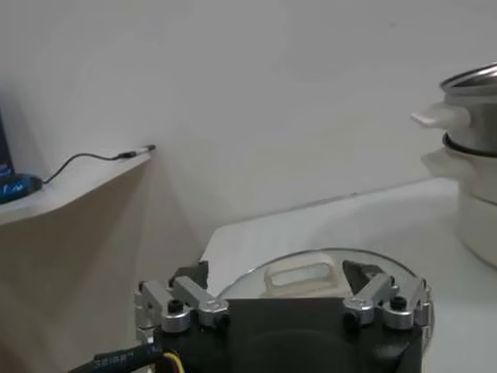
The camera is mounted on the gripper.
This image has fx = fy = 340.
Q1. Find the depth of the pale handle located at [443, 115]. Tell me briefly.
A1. From the viewpoint of this photo, the pale handle located at [443, 115] is 37.2 centimeters away.

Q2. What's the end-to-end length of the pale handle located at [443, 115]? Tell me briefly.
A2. The estimated length of the pale handle located at [443, 115] is 6.1 centimeters.

